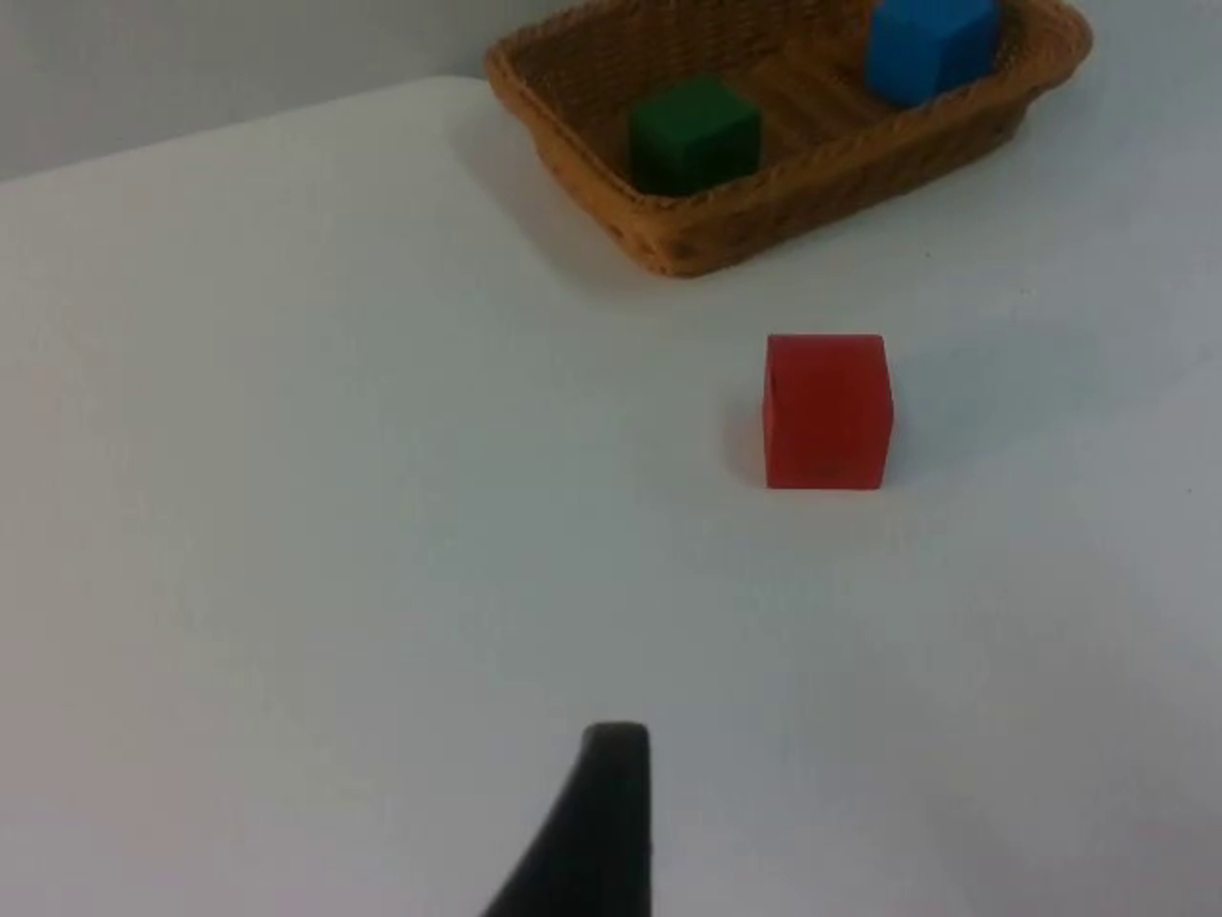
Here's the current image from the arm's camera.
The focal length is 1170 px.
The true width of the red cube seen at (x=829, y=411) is 51 mm.
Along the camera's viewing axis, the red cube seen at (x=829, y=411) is 476 mm out.
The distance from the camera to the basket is 568 mm.
